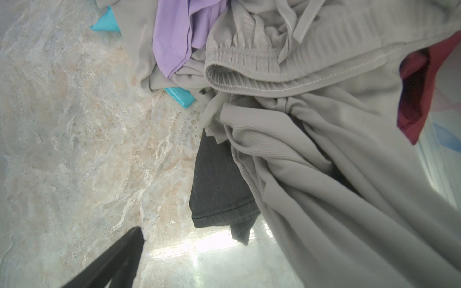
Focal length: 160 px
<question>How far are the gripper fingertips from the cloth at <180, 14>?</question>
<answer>9.5 in</answer>
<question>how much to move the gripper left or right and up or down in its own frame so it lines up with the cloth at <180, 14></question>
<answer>1.8 in left / 5.3 in up</answer>
